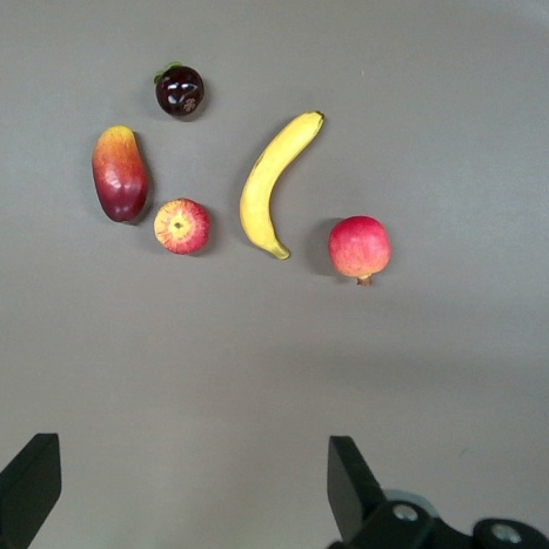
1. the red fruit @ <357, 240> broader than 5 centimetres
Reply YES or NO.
YES.
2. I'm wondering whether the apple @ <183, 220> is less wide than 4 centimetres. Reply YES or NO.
NO.
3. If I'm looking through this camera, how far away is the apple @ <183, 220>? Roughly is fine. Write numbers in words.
Fifty-six centimetres.
